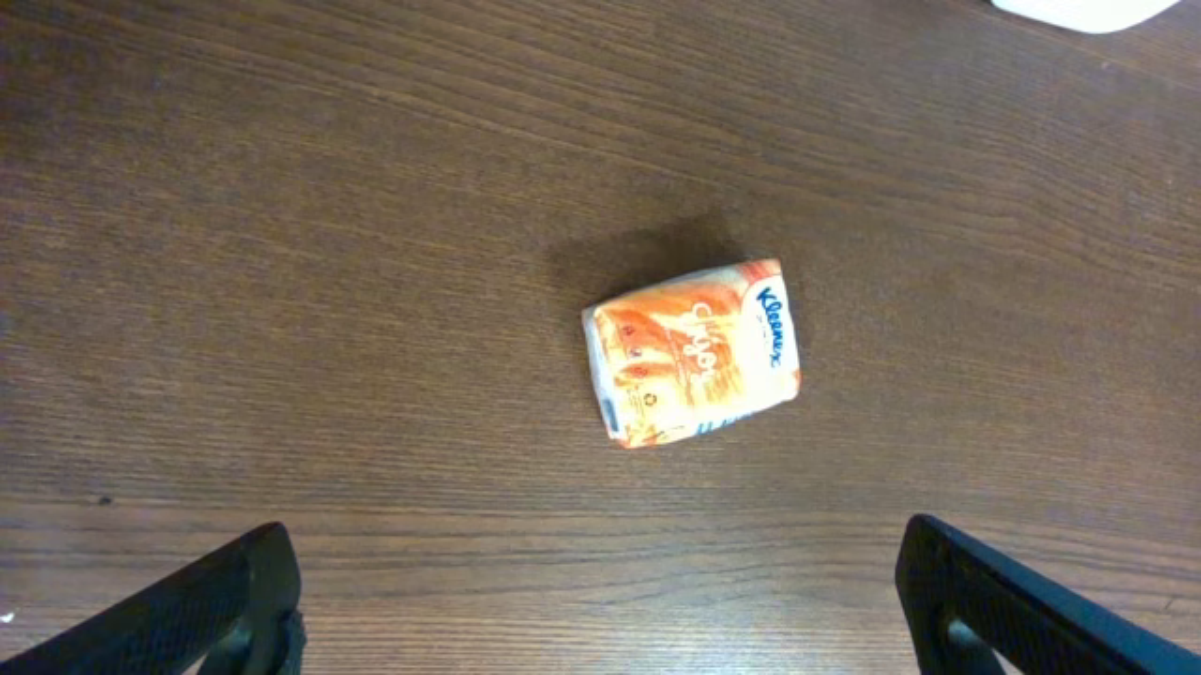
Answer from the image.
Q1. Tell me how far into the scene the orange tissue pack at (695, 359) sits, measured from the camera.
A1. 8.5 in

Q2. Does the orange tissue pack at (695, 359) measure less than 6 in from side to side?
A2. Yes

